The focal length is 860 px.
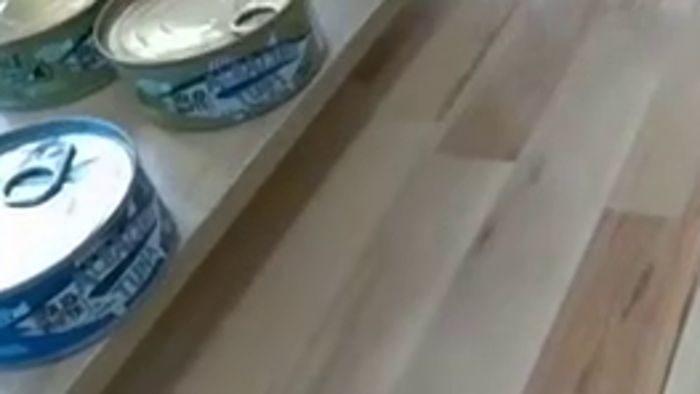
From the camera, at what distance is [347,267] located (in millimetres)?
339

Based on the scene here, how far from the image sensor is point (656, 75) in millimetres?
372

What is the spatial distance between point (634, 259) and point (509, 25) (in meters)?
0.17

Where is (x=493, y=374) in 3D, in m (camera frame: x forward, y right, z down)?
(0.280, 0.048, 0.059)

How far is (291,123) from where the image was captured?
0.35 m

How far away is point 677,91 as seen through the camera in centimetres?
36.0

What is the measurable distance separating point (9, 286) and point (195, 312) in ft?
0.29

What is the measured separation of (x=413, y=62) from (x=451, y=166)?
0.278 ft

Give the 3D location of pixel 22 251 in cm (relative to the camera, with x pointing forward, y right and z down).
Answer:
(27.6, -9.7, 1.8)

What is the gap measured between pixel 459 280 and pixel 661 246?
7.5 cm

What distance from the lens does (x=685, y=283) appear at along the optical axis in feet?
0.93

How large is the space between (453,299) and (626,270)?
0.206ft

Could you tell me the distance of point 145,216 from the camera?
0.954 feet

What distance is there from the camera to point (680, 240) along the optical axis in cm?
29.8

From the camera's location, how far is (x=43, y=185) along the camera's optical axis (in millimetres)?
300

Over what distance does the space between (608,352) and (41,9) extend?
0.28 m

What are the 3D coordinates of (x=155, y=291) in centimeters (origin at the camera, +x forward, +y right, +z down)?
(29.4, -6.2, 3.2)

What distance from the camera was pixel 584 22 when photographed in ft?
1.37

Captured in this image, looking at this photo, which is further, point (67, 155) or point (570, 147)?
point (570, 147)
